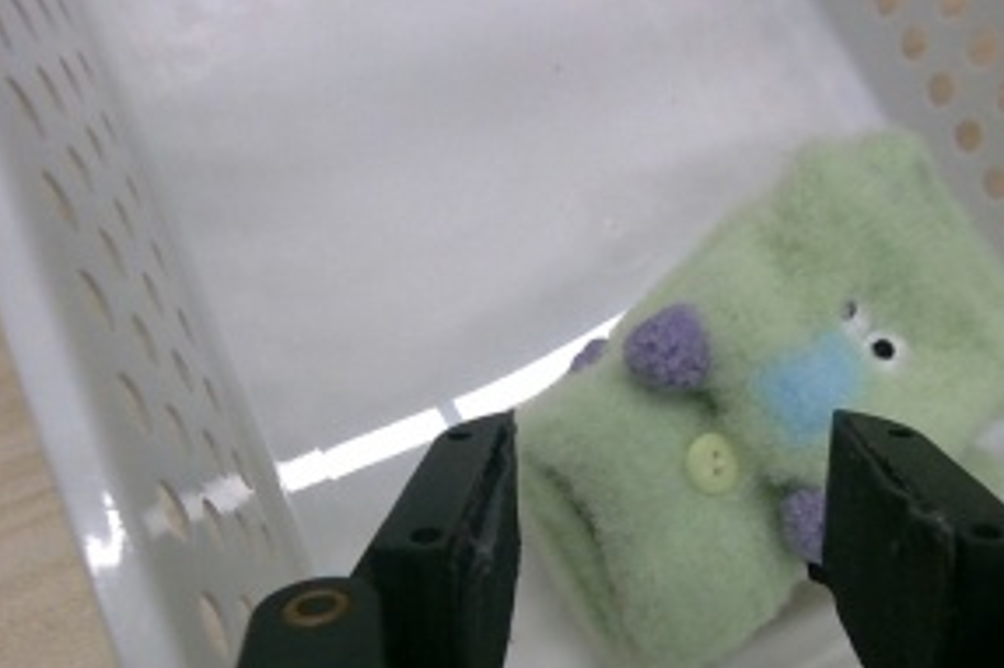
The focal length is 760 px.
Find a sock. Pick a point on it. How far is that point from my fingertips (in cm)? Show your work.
Where the fingertips would meet: at (680, 467), depth ≈ 11.4 cm
Sock: at (750, 470), depth ≈ 14.4 cm
Forward = object depth − fingertip depth = 14.4 − 11.4 = 3.0 cm
Right of the fingertips ≈ 1.6 cm
Down from the fingertips ≈ 0.3 cm
Distance = √(forward² + right² + down²) = √(3.0² + 1.6² + 0.3²) = 3.4 cm
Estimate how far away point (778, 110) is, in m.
0.217
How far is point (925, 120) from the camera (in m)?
0.216
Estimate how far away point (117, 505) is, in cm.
8.5
